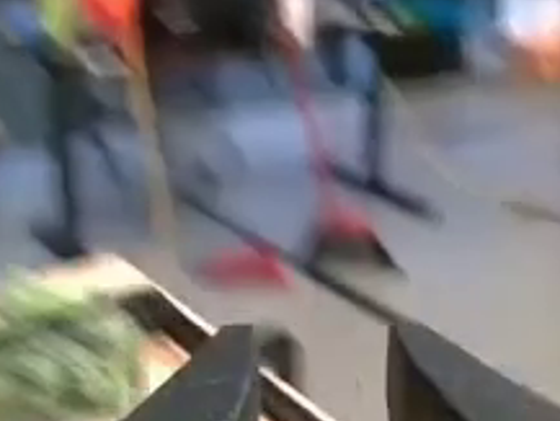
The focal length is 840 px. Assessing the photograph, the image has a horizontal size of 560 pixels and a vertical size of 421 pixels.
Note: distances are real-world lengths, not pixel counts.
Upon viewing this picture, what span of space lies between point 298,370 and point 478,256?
8.287 ft

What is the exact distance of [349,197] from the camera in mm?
3712

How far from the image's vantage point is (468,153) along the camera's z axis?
4.356 meters

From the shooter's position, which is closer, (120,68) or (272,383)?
(272,383)

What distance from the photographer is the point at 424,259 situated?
315.6 centimetres

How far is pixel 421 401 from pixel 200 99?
404.6 centimetres

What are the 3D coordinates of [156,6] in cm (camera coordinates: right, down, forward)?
(-35.5, -58.2, 238.7)

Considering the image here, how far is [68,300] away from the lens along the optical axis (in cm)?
60.0

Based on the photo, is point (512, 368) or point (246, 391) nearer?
point (246, 391)

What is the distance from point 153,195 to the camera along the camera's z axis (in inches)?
141.62

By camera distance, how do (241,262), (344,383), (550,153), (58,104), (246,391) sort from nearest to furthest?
(246,391), (344,383), (58,104), (241,262), (550,153)

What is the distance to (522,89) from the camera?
536.4 cm

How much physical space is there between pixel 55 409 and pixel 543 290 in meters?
2.635

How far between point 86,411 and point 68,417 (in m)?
0.013

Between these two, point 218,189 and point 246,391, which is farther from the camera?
point 218,189

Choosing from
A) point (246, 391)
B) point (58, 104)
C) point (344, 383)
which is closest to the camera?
point (246, 391)

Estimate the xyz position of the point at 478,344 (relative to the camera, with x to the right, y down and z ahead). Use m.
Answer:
(0.607, 0.412, 2.599)

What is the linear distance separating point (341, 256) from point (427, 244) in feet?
1.269

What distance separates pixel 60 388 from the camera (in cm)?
56.3

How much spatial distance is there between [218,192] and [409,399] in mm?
3634

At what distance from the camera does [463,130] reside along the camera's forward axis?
15.406 feet

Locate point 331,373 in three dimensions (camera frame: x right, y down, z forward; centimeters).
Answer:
(14.5, 46.4, 240.1)

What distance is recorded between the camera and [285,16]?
2.705m
